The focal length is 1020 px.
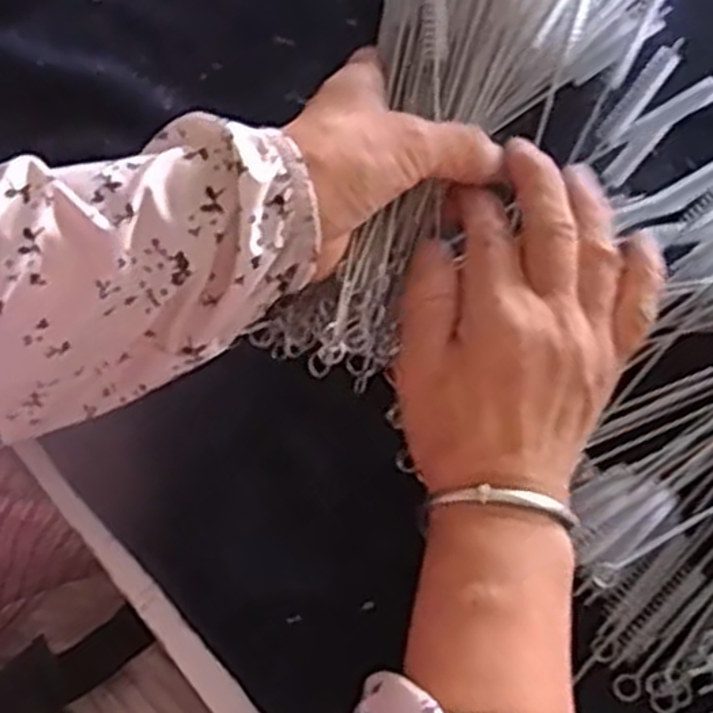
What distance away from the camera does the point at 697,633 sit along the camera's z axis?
44.5 cm

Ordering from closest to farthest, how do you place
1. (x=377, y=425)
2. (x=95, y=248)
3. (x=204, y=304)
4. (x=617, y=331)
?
(x=95, y=248) < (x=204, y=304) < (x=617, y=331) < (x=377, y=425)

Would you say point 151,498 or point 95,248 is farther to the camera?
point 151,498

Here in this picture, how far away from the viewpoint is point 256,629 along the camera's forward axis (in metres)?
0.435

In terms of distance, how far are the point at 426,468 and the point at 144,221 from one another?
142 millimetres

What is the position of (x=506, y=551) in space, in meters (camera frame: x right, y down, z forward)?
(0.053, 0.069, 0.375)

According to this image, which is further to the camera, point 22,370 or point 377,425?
point 377,425

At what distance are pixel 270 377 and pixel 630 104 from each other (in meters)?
0.199

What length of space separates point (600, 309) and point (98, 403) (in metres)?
0.199

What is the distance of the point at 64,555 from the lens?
495mm

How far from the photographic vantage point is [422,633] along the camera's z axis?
0.372m

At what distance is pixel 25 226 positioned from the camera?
12.67 inches

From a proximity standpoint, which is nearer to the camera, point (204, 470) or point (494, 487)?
point (494, 487)

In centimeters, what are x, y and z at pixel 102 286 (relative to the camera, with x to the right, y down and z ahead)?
(-8.6, -2.4, 33.7)

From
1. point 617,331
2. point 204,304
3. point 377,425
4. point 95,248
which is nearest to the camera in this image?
point 95,248

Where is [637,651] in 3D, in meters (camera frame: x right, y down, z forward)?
(0.115, 0.121, 0.443)

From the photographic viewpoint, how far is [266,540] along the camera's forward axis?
17.85 inches

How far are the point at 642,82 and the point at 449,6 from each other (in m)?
0.096

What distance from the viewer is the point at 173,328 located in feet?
1.226

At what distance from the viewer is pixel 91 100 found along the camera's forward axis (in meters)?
0.482

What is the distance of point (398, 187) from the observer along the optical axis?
15.05 inches

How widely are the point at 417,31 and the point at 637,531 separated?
225mm

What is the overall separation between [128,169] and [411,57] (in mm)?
139
